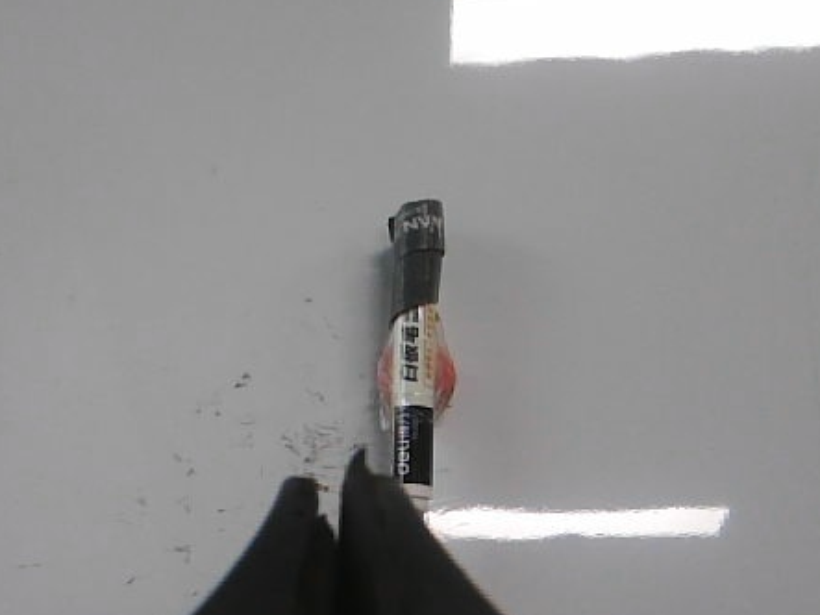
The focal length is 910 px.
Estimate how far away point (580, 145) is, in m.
0.375
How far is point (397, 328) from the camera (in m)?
0.337
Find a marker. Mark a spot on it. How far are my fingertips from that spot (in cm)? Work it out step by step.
Where the fingertips would meet: at (342, 598), depth ≈ 11.6 cm
Marker: at (415, 349), depth ≈ 33.2 cm
Ahead = object depth - fingertip depth = 33.2 - 11.6 = 21.6 cm
Right of the fingertips ≈ 2.6 cm
Down from the fingertips ≈ -2.9 cm
Total distance = √(ahead² + right² + down²) = √(21.6² + 2.6² + (-2.9)²) = 21.9 cm
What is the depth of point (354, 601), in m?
0.098
